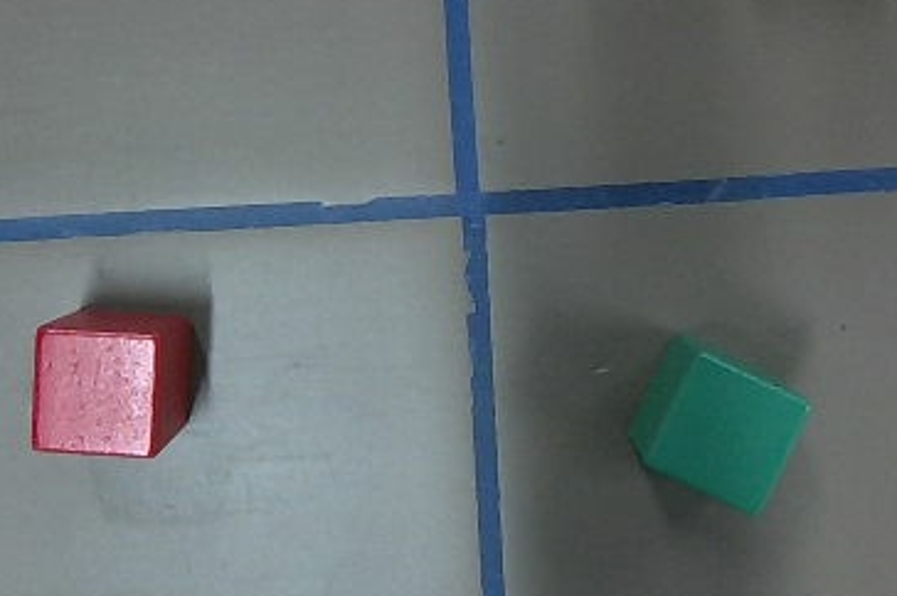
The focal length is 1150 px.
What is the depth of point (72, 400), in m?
0.451
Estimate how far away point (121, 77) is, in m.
0.482
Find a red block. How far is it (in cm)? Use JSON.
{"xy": [117, 380], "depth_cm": 45.1}
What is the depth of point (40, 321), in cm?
49.6
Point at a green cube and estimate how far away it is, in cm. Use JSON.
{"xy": [718, 427], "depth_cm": 44.2}
